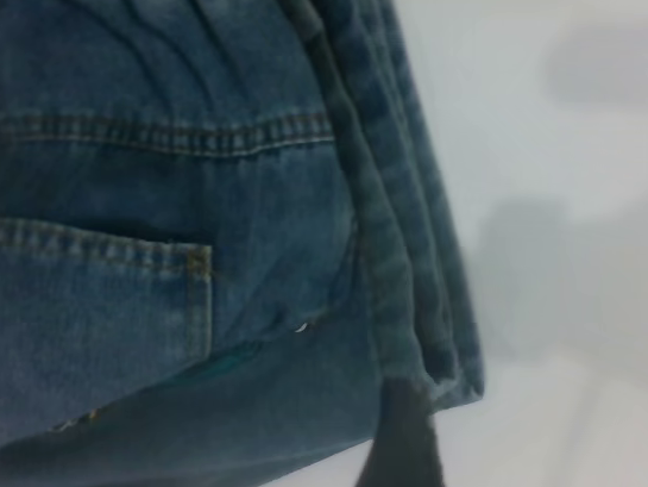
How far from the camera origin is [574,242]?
260 millimetres

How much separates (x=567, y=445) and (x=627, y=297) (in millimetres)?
59

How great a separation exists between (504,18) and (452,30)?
18mm

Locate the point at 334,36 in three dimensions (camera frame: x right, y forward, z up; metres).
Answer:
(0.004, 0.257, 0.074)

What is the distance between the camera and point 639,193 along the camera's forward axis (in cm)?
25.4

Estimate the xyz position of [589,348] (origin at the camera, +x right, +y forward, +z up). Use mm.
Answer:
(95, 263, -38)

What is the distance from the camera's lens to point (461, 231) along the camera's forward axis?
0.268 meters

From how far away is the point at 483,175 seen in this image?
264 mm

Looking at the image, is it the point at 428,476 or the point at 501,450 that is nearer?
the point at 428,476

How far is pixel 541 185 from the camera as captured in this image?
0.854 ft

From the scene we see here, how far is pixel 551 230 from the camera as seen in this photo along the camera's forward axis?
0.856 feet

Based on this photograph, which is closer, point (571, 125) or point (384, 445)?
point (384, 445)

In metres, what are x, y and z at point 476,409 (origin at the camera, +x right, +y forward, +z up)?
(0.057, 0.274, -0.062)

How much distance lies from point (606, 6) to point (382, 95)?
8.2 cm

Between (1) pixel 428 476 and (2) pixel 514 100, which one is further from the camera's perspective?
(2) pixel 514 100

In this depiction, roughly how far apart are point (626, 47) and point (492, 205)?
2.74 inches

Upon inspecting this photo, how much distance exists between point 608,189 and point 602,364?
0.063 meters

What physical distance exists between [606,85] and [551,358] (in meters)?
0.099

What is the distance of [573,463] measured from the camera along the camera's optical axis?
268 mm

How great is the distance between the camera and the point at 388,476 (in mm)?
93

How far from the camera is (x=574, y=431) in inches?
10.50
